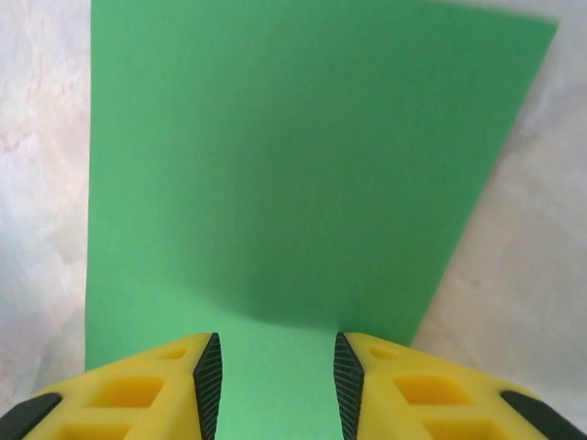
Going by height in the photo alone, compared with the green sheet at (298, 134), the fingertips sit lower.
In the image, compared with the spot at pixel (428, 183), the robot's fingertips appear lower.
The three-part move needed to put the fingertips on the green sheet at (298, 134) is 5 millimeters right, 50 millimeters up and 16 millimeters forward.
